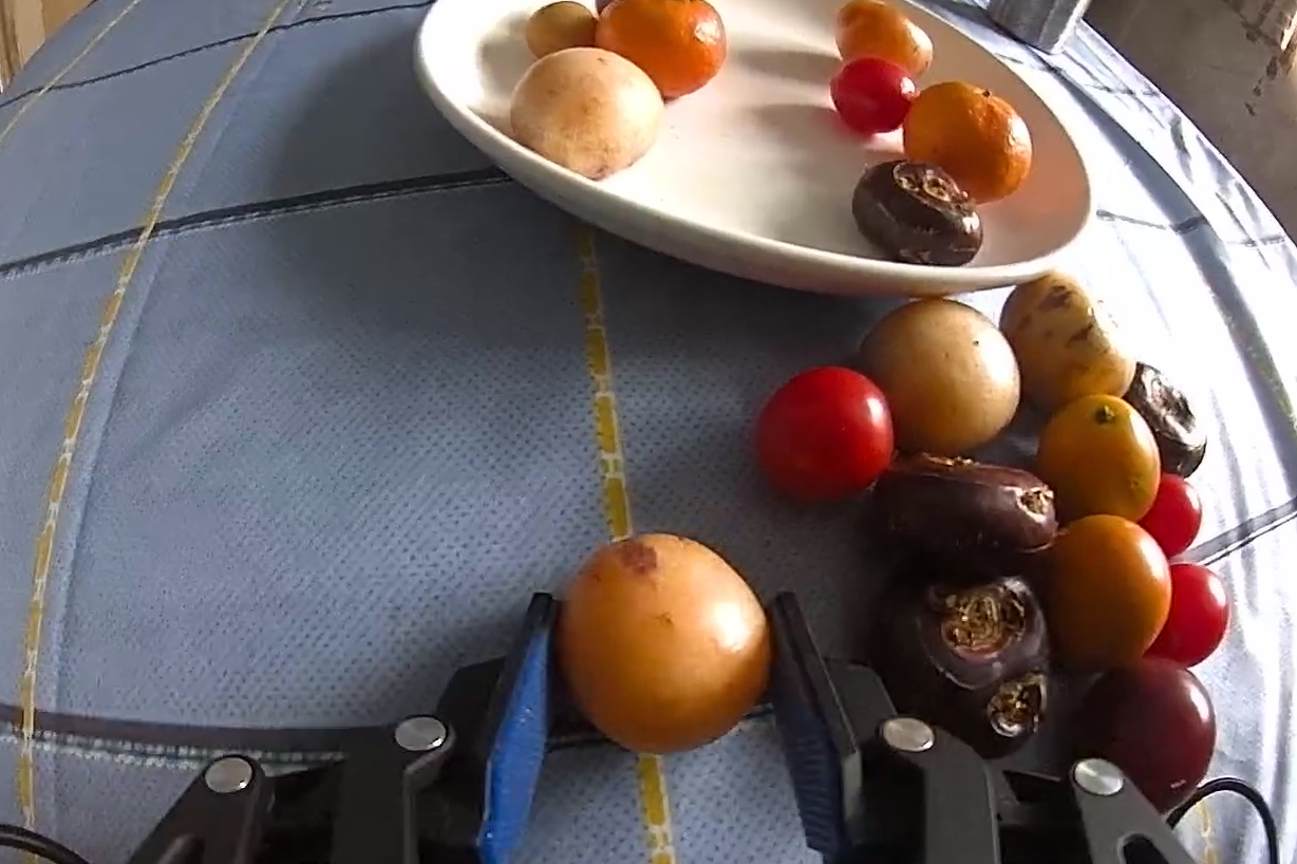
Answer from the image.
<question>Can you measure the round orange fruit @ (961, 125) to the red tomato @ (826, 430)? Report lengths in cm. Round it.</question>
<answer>13 cm or so.</answer>
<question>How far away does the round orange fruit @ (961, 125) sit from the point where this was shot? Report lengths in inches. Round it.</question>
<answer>7 in or so.</answer>
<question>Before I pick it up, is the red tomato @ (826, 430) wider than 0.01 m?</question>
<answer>yes</answer>
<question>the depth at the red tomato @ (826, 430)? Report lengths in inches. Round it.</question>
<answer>5 in from the camera.</answer>
